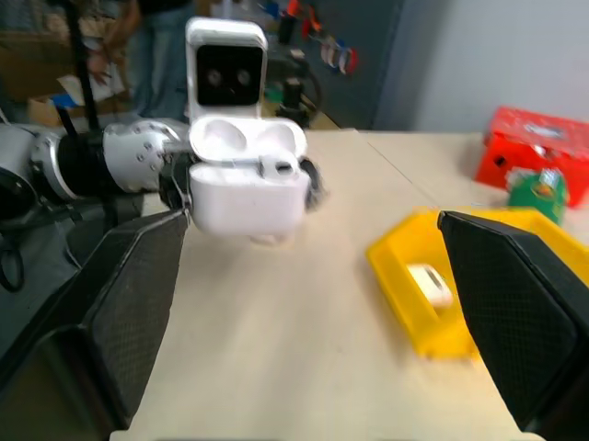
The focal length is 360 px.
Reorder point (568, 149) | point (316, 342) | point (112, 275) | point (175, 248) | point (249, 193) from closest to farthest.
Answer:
point (112, 275) < point (175, 248) < point (249, 193) < point (316, 342) < point (568, 149)

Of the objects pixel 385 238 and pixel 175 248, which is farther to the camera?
pixel 385 238

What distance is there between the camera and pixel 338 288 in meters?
0.359

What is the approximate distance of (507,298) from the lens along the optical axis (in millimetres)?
71

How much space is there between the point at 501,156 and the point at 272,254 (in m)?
0.453

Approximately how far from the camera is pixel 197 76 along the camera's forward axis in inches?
8.40

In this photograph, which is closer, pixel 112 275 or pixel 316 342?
pixel 112 275

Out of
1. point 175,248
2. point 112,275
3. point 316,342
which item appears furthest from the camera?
point 316,342

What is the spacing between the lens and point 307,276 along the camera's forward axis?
1.221 ft

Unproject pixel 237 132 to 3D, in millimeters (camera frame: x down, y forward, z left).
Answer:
(-43, 181, 26)

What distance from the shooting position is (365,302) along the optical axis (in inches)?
13.66

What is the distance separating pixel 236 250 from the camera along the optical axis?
0.393 meters

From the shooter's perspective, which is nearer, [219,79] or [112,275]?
[112,275]

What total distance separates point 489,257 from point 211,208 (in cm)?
10.4

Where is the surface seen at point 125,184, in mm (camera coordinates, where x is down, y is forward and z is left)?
(-29, 306, 140)

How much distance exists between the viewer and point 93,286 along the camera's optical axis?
0.195ft

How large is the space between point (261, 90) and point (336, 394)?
221mm

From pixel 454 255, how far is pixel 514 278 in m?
0.027

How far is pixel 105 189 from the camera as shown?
31.0 cm

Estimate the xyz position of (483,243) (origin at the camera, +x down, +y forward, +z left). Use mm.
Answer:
(6, 80, -43)

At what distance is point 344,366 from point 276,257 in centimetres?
14.3

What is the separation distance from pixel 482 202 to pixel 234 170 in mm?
533

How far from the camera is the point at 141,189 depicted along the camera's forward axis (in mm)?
313
